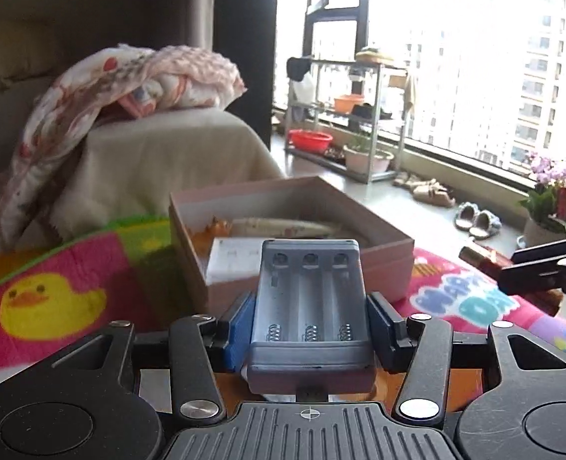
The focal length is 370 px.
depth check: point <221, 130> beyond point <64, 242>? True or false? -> true
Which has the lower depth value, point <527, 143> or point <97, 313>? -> point <97, 313>
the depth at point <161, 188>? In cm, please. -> 51.1 centimetres
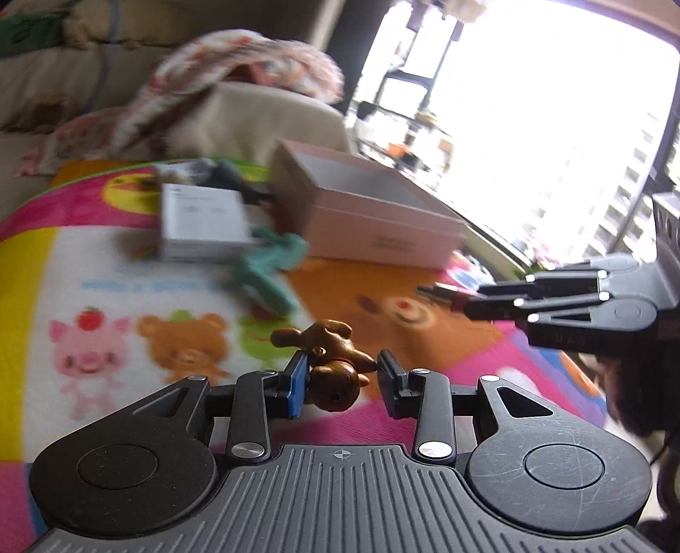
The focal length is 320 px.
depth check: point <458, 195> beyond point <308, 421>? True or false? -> true
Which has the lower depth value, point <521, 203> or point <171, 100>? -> point <171, 100>
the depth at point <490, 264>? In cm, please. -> 203.6 centimetres
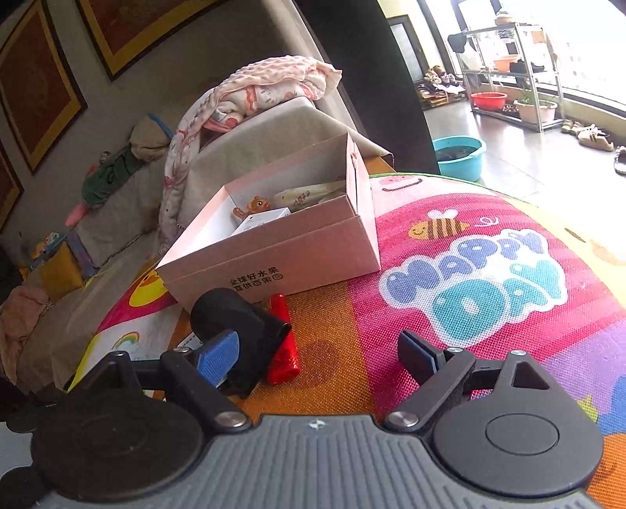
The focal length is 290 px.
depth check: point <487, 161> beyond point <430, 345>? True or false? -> true
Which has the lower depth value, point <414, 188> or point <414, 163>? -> point <414, 188>
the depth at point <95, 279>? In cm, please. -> 100.4 centimetres
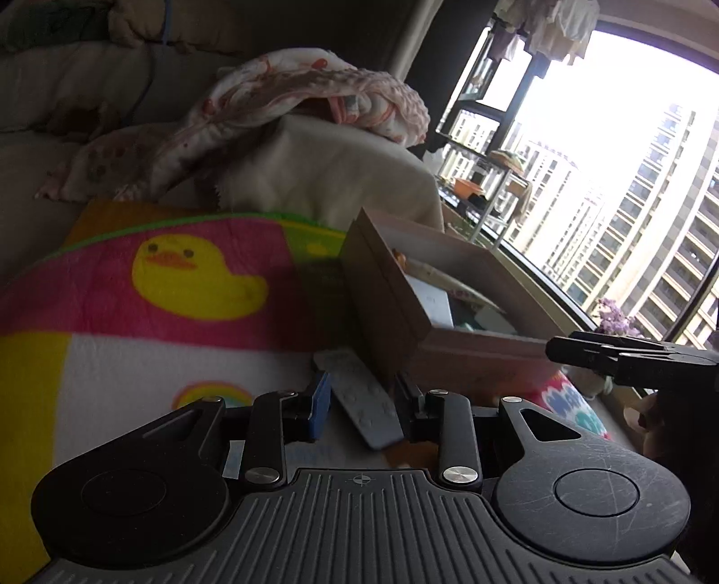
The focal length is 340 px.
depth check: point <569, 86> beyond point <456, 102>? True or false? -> false
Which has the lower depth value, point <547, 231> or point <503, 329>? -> point <503, 329>
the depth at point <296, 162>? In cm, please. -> 39.2 centimetres
